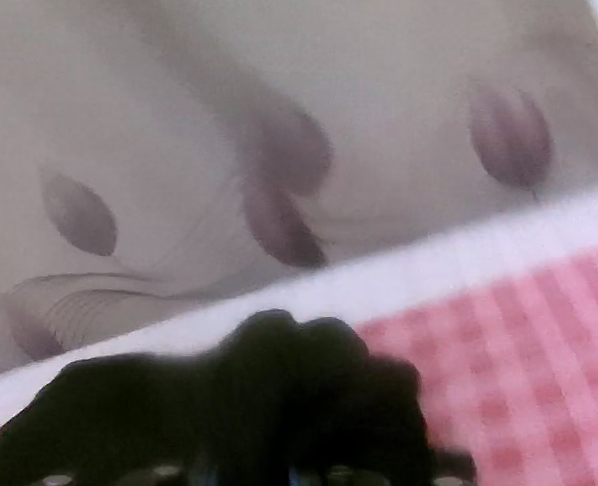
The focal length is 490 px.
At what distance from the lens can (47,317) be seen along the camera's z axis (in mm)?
405

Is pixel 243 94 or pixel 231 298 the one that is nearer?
pixel 243 94

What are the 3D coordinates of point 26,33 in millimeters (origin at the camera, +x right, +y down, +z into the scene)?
(-179, -152, 282)

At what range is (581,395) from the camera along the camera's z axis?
18.2 cm

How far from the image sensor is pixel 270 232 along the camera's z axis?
0.350 m

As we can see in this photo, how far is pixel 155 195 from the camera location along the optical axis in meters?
0.343

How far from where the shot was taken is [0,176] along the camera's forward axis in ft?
1.106

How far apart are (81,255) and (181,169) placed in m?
0.118

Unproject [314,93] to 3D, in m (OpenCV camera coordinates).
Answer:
(0.010, -0.083, 0.266)

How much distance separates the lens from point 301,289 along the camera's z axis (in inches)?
13.42

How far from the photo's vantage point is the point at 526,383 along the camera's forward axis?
0.658ft

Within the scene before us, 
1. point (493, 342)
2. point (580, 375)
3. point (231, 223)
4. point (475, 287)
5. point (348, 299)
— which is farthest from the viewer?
point (231, 223)

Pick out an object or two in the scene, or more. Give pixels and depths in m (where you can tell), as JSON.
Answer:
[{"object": "curtain", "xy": [125, 117], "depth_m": 0.315}, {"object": "cloth", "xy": [298, 383]}]

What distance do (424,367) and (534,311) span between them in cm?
6.7

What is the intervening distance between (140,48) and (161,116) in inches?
1.93

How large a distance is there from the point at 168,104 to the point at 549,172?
0.847 ft

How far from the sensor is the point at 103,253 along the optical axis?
0.370 m

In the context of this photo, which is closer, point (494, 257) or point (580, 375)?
point (580, 375)
